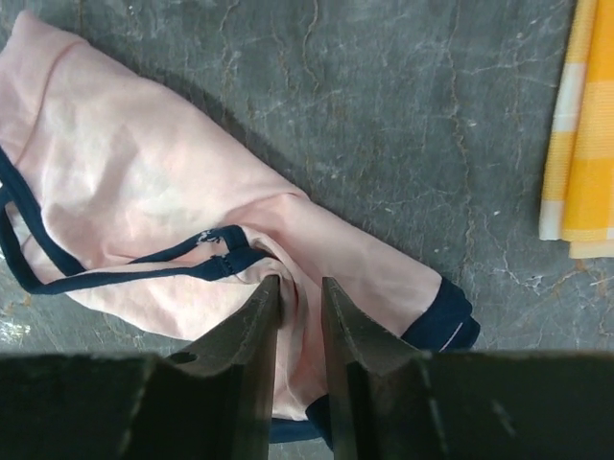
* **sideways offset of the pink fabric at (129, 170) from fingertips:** 0.07m to the left
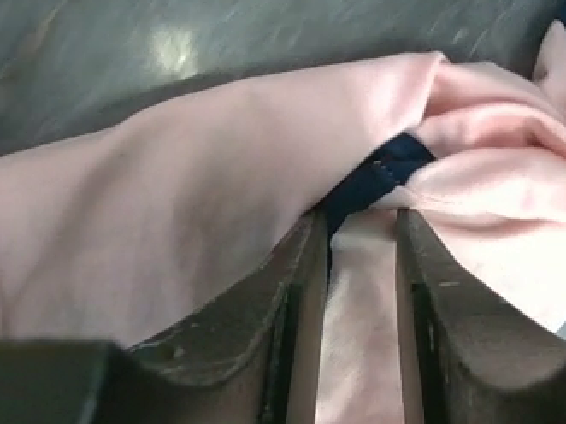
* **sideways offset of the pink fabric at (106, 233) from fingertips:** 0.05m to the left
